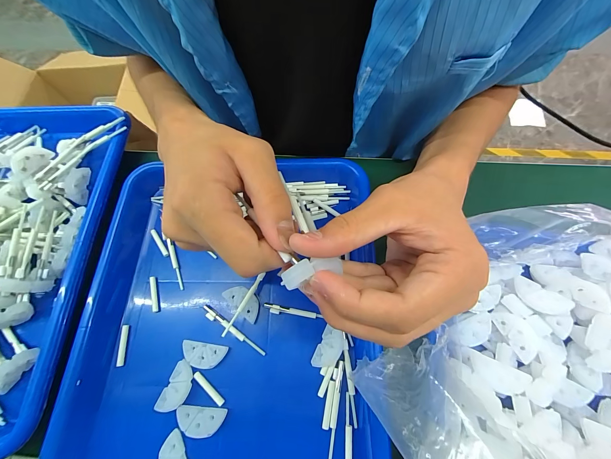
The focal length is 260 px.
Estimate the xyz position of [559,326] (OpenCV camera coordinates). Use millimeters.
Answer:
(198, 76, 207)

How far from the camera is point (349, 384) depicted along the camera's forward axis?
21.6 cm

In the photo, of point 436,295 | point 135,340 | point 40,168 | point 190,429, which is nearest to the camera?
point 436,295

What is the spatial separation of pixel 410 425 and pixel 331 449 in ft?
0.361

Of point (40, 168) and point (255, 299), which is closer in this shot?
point (255, 299)

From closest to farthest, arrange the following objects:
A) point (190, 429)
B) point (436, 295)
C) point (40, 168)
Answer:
point (436, 295) < point (190, 429) < point (40, 168)

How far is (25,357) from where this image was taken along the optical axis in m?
0.224

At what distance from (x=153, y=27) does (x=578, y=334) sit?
0.389 m

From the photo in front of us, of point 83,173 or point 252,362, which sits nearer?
point 252,362

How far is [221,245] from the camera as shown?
13.3 centimetres

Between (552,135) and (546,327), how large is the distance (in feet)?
4.135

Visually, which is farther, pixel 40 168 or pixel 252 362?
pixel 40 168

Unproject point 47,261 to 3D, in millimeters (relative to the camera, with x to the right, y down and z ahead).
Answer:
(-236, 29, 241)

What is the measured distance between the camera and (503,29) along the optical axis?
0.529 feet

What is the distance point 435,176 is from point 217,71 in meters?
0.182

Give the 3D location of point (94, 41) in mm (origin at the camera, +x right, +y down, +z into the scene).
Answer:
(-192, -170, 240)

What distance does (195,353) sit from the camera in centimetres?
22.7

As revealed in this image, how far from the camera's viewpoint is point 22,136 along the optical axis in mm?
296

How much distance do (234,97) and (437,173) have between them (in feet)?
0.590

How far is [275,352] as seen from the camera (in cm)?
22.7

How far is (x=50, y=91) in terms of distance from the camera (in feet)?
3.315

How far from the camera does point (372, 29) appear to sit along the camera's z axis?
0.156m

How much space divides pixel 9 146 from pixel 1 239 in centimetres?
10.5
